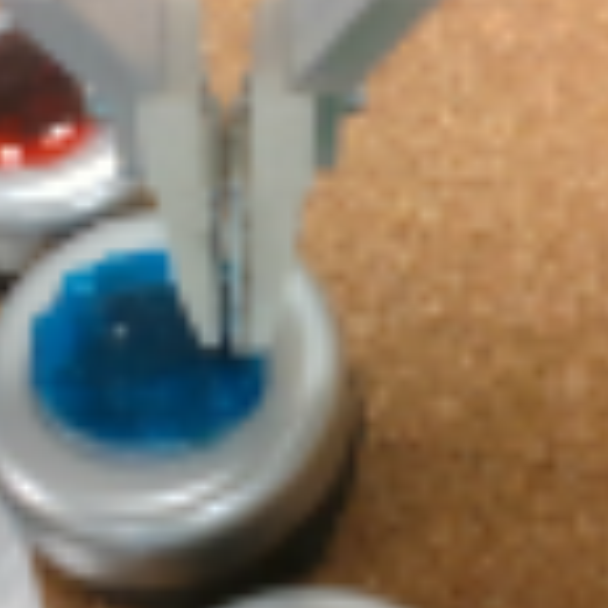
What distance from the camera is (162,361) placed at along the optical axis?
0.593ft

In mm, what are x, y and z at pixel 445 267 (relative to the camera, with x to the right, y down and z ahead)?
(30, -8, 236)

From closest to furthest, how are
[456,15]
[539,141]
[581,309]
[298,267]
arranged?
[298,267] < [581,309] < [539,141] < [456,15]

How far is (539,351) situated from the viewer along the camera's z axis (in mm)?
222

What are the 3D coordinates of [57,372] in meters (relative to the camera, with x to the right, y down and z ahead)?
(-0.041, 0.011, 0.184)

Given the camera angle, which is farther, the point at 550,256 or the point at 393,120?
the point at 393,120

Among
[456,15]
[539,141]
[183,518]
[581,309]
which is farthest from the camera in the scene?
[456,15]

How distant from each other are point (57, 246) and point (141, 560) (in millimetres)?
72

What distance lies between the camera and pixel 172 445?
0.587ft

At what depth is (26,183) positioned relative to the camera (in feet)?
0.708

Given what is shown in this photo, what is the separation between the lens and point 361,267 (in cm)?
23.9

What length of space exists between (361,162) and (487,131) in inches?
1.16

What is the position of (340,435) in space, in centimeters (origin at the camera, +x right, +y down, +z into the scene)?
(0.6, 2.3, 19.1)

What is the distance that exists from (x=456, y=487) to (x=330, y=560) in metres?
0.027

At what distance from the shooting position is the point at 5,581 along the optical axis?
2.154ft

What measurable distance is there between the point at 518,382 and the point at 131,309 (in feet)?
0.262

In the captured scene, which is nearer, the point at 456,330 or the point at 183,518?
the point at 183,518

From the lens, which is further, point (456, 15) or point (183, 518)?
point (456, 15)

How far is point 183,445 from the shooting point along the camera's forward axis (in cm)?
17.9

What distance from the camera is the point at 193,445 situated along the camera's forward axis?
0.180 metres

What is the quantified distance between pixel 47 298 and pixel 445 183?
0.096 metres

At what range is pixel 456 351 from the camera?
0.225 m

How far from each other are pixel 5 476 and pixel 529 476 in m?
0.095
